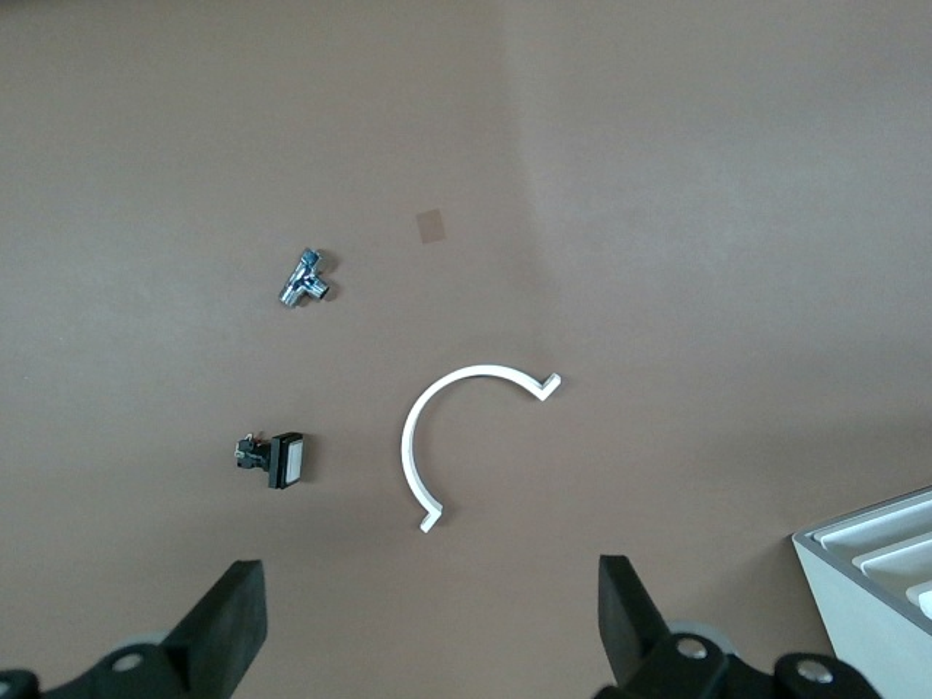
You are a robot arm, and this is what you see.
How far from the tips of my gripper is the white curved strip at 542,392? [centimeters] Approx. 38.4 cm
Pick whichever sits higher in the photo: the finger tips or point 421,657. The finger tips
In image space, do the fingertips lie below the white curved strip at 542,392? Yes
